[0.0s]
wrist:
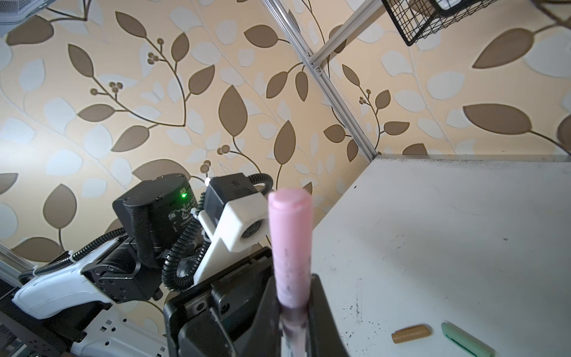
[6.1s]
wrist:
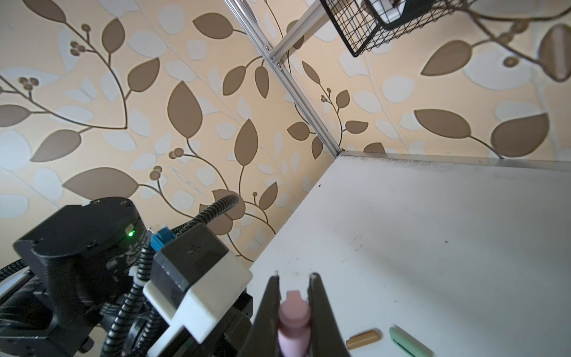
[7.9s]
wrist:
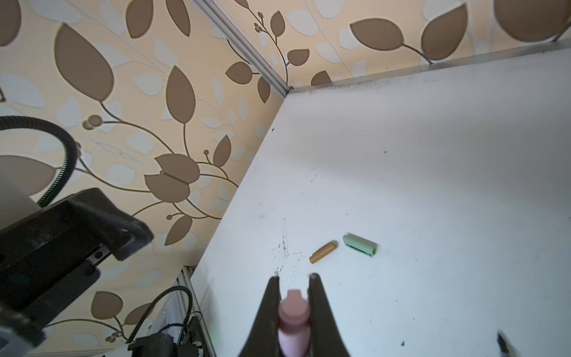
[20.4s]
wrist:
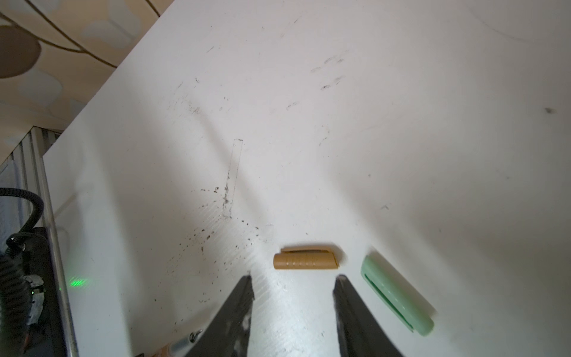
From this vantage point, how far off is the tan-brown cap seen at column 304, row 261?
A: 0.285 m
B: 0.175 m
B: 0.175 m
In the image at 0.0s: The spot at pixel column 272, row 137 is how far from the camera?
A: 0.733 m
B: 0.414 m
A: 0.733 m
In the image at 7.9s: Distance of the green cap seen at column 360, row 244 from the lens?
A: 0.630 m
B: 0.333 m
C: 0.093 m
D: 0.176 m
B: 0.333 m
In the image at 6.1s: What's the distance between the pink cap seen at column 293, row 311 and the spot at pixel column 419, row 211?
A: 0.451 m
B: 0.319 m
A: 0.451 m
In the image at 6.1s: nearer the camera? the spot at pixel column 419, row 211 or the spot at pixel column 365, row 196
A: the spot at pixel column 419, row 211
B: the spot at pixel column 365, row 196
A: the spot at pixel column 419, row 211
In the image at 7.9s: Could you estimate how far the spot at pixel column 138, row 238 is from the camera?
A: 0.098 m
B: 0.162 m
B: 0.162 m
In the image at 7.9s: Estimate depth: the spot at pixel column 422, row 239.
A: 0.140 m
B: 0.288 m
B: 0.288 m
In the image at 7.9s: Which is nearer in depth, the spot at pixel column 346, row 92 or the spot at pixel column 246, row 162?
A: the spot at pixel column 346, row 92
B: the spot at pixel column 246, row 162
A: the spot at pixel column 346, row 92
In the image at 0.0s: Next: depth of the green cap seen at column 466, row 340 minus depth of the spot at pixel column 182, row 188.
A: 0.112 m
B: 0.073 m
B: 0.073 m
